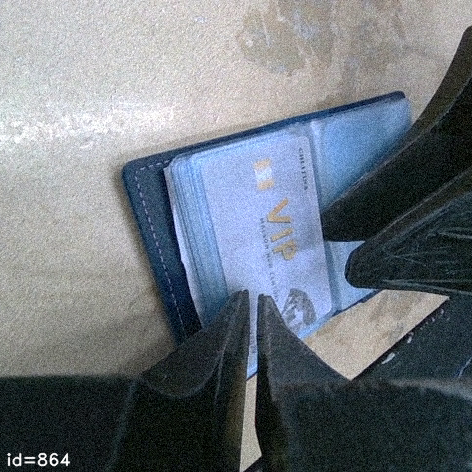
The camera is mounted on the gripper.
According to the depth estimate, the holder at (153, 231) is 5 in from the camera.
